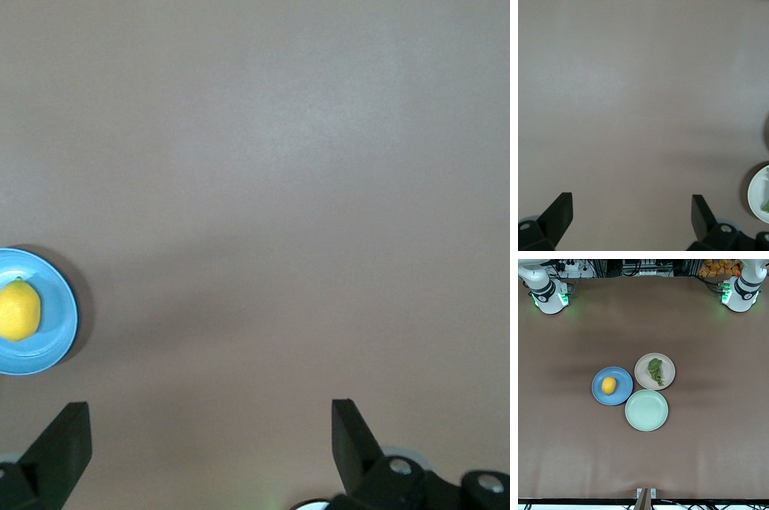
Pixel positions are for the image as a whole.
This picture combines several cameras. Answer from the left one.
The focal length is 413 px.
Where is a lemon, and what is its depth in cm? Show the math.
Location: (17, 308)
Endpoints: (3, 338), (30, 284)
Apparent span = √((30 - 3)² + (338 - 284)²) = 60 px
Actual span ≈ 8.2 cm
Depth = focal length × actual span / apparent span = 413 × 8.2 / 60 = 56.4 cm
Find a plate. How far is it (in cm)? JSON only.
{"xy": [57, 338], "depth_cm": 62.1}
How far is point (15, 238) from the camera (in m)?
0.608
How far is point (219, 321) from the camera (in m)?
0.627
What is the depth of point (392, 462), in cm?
10.7
